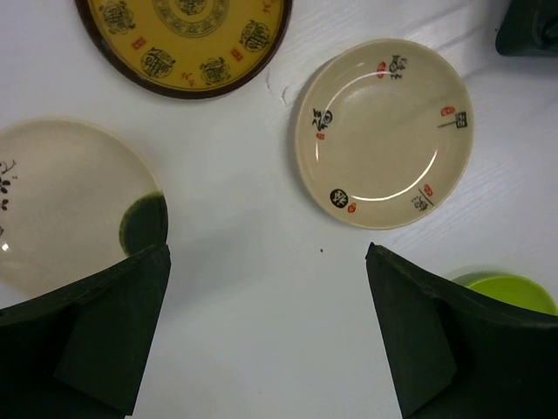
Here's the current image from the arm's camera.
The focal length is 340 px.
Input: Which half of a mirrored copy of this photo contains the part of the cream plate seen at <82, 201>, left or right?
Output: right
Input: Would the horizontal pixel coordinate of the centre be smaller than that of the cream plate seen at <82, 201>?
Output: no
